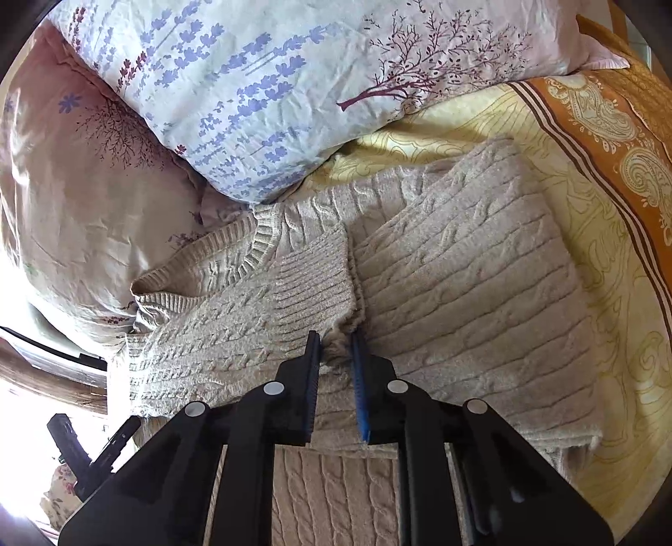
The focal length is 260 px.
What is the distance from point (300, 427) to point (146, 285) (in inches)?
9.83

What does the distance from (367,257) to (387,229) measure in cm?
2.0

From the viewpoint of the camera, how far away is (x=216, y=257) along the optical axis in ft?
0.791

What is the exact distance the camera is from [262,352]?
5.90 inches

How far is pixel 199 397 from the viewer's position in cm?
15.7

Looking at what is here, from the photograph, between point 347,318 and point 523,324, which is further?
point 347,318

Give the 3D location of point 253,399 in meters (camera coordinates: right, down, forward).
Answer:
(-0.025, 0.039, 0.069)

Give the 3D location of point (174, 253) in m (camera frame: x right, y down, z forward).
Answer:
(-0.169, -0.019, 0.235)

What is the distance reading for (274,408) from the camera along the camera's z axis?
0.068m

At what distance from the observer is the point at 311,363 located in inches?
3.60

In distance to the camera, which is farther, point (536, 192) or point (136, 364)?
point (136, 364)

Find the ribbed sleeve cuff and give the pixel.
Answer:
(311, 289)

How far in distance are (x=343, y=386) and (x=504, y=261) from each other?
0.308ft

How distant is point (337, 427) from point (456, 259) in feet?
0.323

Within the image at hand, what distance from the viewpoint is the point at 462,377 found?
0.298 feet

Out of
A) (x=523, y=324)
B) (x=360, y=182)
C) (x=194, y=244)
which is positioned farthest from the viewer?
(x=194, y=244)

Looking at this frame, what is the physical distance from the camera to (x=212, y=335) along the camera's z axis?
18.4cm

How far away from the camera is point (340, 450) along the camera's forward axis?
10.6 centimetres

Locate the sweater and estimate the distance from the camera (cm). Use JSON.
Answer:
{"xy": [462, 286], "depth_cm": 10.6}
